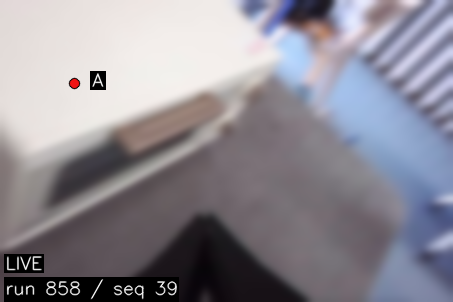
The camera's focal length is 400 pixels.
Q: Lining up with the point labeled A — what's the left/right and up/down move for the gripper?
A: Move 10.5cm to the left and 0.5cm up to align with the point labeled A.
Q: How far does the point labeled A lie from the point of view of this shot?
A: Maybe 32.3cm.
